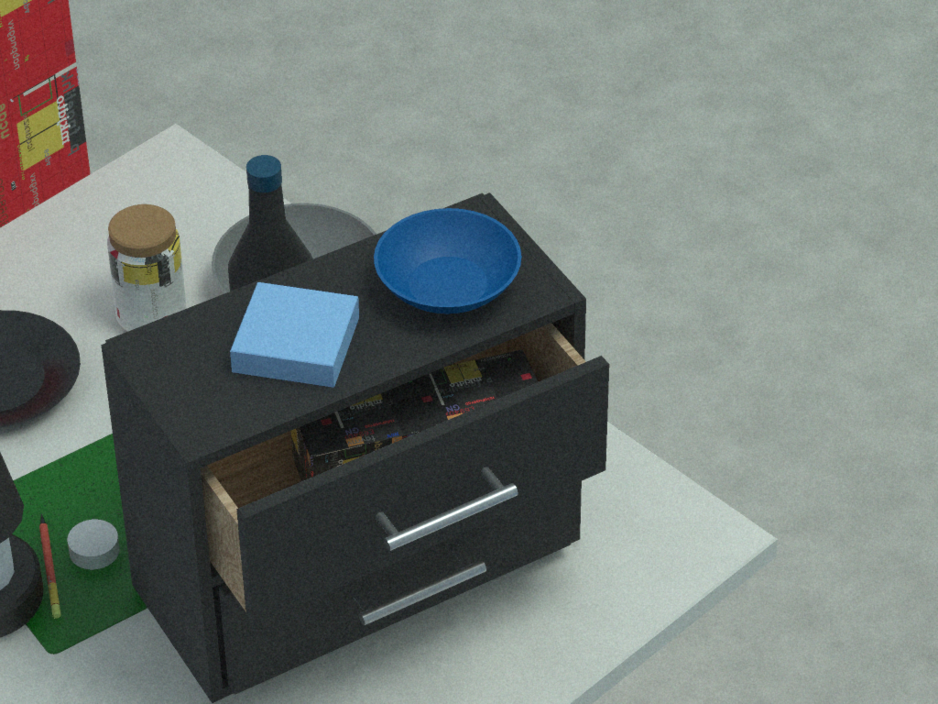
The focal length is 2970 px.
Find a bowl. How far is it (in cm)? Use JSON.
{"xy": [447, 259], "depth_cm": 246.3}
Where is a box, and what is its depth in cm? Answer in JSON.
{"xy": [295, 335], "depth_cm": 236.9}
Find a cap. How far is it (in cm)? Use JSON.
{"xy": [93, 544], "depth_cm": 261.2}
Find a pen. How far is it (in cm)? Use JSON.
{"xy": [49, 568], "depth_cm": 260.5}
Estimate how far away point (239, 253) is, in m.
2.597
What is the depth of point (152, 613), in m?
2.573
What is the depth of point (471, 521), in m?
2.430
